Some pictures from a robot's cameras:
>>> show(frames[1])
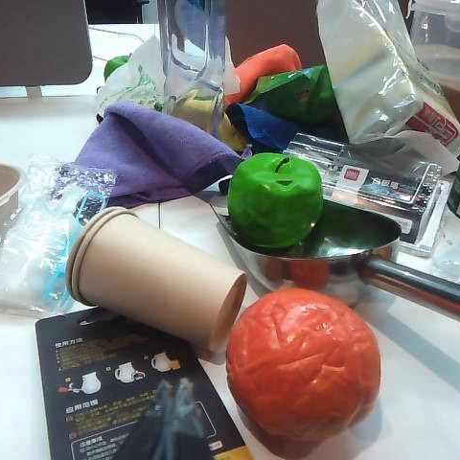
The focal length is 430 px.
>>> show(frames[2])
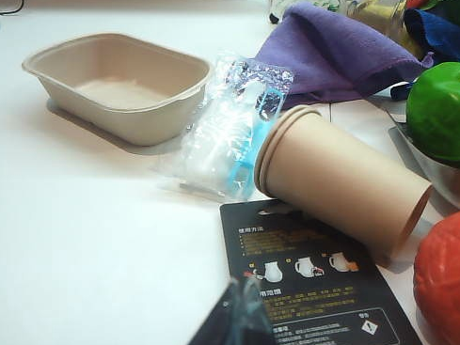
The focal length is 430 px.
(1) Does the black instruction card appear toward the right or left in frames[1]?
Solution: left
